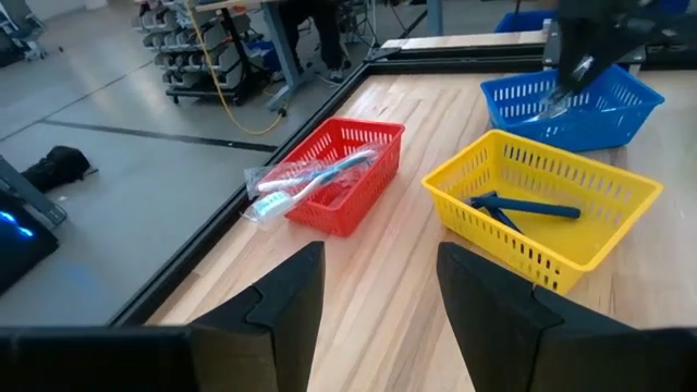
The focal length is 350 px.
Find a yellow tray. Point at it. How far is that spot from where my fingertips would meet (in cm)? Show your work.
Where the fingertips would meet: at (384, 260), depth ≈ 11.0 cm
Yellow tray: at (509, 164), depth ≈ 36.5 cm
Forward = object depth - fingertip depth = 36.5 - 11.0 = 25.5 cm
Right of the fingertips ≈ 15.4 cm
Down from the fingertips ≈ -5.5 cm
Distance = √(forward² + right² + down²) = √(25.5² + 15.4² + (-5.5)²) = 30.3 cm
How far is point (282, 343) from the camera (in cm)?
6.5
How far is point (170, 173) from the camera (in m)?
2.313
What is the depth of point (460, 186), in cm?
35.7
